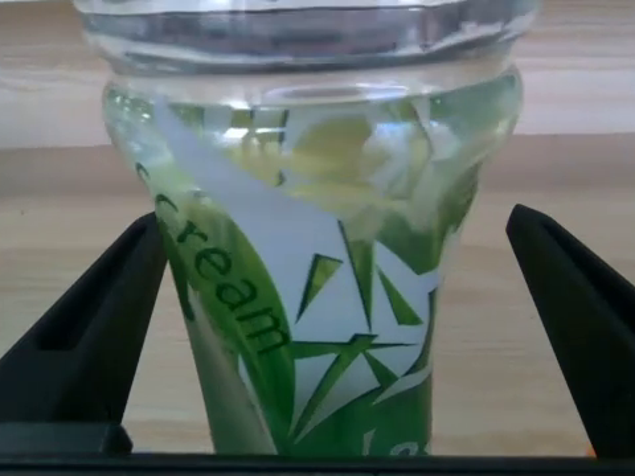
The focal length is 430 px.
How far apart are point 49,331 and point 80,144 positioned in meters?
0.51

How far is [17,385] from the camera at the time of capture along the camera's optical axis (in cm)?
6.7

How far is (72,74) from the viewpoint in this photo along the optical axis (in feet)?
1.52

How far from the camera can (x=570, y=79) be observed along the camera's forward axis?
0.42m

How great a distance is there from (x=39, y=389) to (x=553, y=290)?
10.5cm

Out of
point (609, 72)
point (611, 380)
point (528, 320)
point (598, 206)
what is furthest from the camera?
point (609, 72)

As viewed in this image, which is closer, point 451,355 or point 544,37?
point 451,355

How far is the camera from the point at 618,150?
0.42 meters

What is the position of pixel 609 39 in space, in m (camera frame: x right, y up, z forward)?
(0.270, 0.185, 0.402)

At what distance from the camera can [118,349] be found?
0.09 metres

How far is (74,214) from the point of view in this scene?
0.36m

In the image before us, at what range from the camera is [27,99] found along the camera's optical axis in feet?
1.59

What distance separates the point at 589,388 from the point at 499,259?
21.1cm

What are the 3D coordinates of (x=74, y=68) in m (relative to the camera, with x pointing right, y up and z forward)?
(-0.261, 0.183, 0.459)

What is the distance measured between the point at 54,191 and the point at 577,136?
1.722 feet

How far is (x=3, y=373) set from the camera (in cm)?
6.9

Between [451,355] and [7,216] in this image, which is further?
[7,216]
